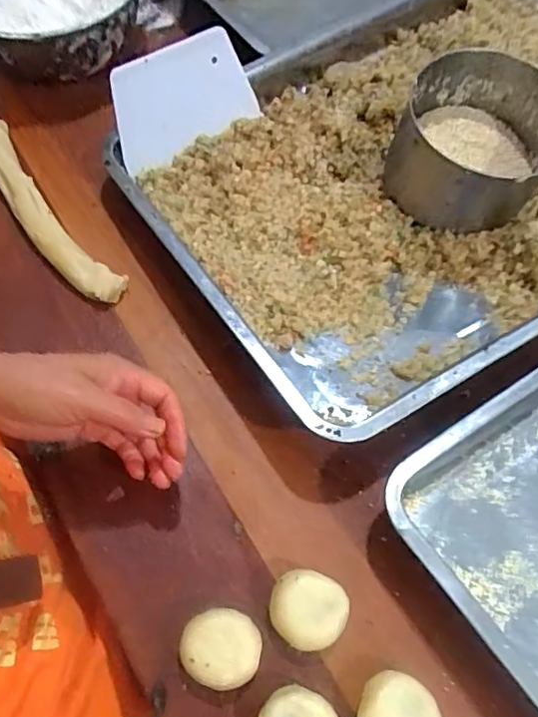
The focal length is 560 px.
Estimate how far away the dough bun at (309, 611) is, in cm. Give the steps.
Edges: (309, 569), (309, 653)
True span ≈ 6.0 cm
Span in pixels = 653 − 569 = 84 px
Distance from the camera = focal length × true span / span in pixels = 560 × 6.0 / 84 = 40.0 cm
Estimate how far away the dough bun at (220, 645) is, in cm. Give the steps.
Edges: (220, 607), (220, 692)
True span ≈ 6.0 cm
Span in pixels = 692 − 607 = 85 px
Distance from the camera = focal length × true span / span in pixels = 560 × 6.0 / 85 = 39.5 cm
